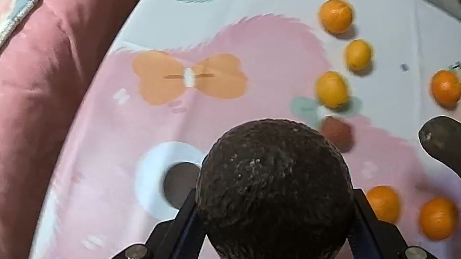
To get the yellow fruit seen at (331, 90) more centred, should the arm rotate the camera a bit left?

no

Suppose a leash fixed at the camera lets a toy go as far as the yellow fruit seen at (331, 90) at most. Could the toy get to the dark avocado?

yes

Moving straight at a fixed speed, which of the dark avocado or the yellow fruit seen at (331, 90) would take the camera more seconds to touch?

the yellow fruit

